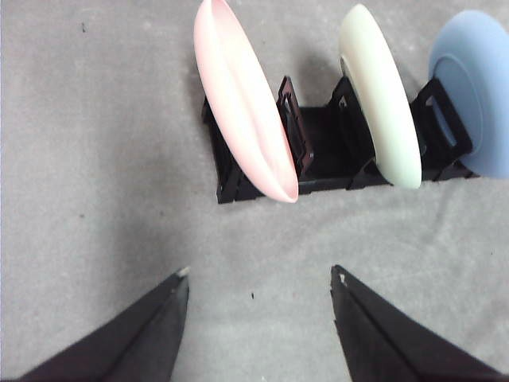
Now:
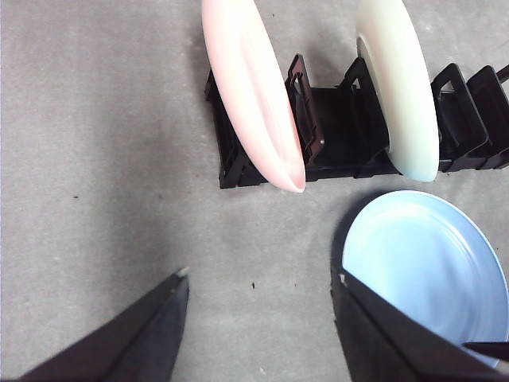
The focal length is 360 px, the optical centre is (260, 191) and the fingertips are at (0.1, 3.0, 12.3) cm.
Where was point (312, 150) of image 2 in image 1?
[303, 164]
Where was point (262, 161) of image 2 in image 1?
[255, 174]
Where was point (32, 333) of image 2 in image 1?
[41, 346]
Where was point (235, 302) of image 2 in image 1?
[235, 312]
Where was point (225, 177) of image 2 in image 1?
[222, 192]
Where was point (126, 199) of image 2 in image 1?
[129, 217]
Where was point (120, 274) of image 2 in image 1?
[124, 288]
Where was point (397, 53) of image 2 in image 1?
[374, 70]
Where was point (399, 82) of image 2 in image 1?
[378, 96]
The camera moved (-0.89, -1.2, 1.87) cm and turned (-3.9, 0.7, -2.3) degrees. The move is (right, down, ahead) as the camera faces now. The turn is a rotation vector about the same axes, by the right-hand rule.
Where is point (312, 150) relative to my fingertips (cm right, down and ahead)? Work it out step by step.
Same point in image 1: (303, 164)
Lens distortion: small, but the parallax is too slight for a reliable depth
Estimated depth ≈ 36.3 cm
Right of the camera = (x − centre x) × depth ÷ focal length = (312 − 260) × 36.3 ÷ 360 = 5.2 cm
Down from the camera = (y − centre y) × depth ÷ focal length = (150 − 191) × 36.3 ÷ 360 = -4.1 cm
Offset = (right, down, depth) − fingertips = (5.2, -4.1, 36.3) − (0.1, 3.0, 12.3) = (5.1, -7.1, 24.0) cm
Is that point where the fingertips would close? no
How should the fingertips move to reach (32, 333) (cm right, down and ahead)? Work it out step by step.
Same point in image 1: (41, 346)
Lens distortion: small
With the camera's turn undone = (41, 346) rotated by (3.9, -0.7, 2.3) degrees = (35, 310)
Parallax in y = 310 − 333 = -23 px
Pixels from centre = 310 − 191 = 119 px
Depth = (focal length × move down − pixels from centre × move ahead) ÷ parallax = (360 × (-1.2) − 119 × 1.87) ÷ (-23) = (-432 − 222.53) ÷ (-23) = -654.53 ÷ (-23) = 28.5 cm
Right of the camera = (x − centre x) × depth ÷ focal length = (32 − 260) × 28.5 ÷ 360 = -18.1 cm
Down from the camera = (y − centre y) × depth ÷ focal length = (333 − 191) × 28.5 ÷ 360 = 11.2 cm
Offset = (right, down, depth) − fingertips = (-18.1, 11.2, 28.5) − (0.1, 3.0, 12.3) = (-18.2, 8.2, 16.2) cm
Is that point where the fingertips would close? no
